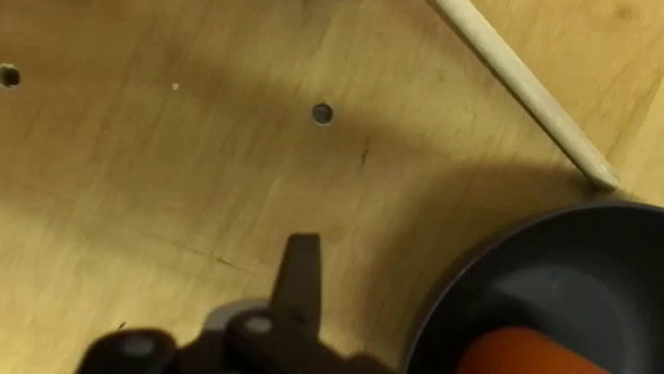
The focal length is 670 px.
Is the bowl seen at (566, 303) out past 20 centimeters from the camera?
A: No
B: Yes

B: Yes

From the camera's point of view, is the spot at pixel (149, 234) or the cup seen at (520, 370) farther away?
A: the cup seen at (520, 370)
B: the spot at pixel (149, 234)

B: the spot at pixel (149, 234)

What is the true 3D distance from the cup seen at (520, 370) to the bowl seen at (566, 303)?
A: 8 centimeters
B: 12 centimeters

A: 8 centimeters

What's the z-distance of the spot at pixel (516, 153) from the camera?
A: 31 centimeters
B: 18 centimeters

A: 31 centimeters

